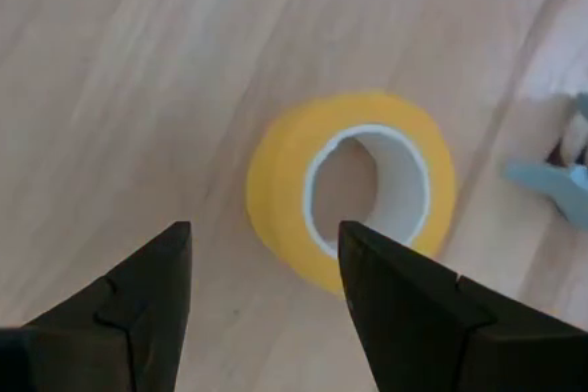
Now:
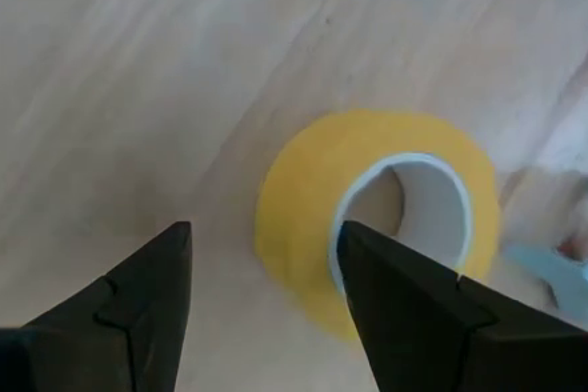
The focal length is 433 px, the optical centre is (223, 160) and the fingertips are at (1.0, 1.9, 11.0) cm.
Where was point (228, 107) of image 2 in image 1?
[226, 95]
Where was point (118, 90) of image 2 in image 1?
[135, 95]
